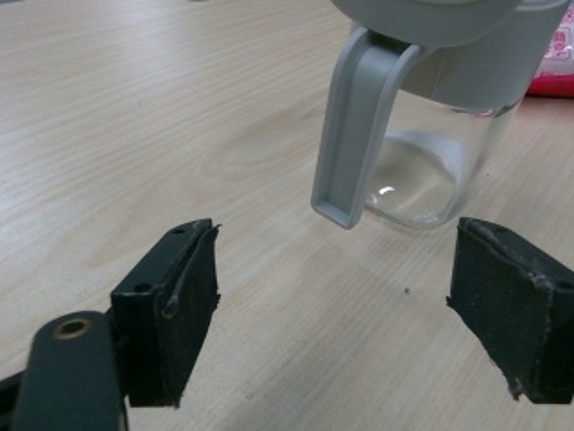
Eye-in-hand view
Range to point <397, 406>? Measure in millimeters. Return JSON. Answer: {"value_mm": 131}
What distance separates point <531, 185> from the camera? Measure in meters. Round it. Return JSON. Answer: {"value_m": 0.22}
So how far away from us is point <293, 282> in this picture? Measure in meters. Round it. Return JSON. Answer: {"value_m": 0.17}
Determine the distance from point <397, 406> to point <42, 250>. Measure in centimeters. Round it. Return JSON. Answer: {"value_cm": 16}
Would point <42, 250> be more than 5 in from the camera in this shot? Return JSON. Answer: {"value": true}
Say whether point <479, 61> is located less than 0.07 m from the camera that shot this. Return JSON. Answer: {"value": false}
